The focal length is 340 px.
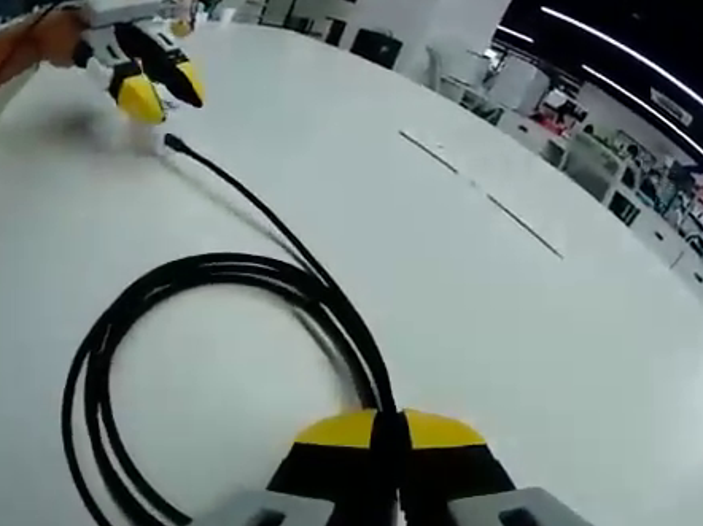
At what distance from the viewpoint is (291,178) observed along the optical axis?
0.905 feet

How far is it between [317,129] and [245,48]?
0.618m

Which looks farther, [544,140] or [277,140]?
[544,140]

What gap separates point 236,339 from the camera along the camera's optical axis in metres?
0.149

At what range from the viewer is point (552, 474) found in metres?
0.131

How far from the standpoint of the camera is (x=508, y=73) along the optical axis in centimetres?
206.1

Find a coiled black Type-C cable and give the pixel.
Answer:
(164, 340)

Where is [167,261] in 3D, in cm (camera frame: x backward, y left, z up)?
(-16.8, 10.4, 0.1)

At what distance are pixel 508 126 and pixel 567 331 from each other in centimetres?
238.2

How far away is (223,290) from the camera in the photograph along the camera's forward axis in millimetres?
168

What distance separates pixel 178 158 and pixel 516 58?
104.03 inches

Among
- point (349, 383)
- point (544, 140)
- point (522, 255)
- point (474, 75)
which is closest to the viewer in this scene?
point (349, 383)

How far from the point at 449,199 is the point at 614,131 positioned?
628.3 cm

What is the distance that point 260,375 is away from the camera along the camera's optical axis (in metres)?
0.139

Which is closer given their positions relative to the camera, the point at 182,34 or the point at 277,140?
the point at 277,140

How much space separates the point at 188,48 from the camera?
62.0 cm

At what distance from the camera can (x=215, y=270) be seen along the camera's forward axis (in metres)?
0.170

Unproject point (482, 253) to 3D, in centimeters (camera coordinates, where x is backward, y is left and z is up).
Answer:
(-28.2, -11.6, 0.9)
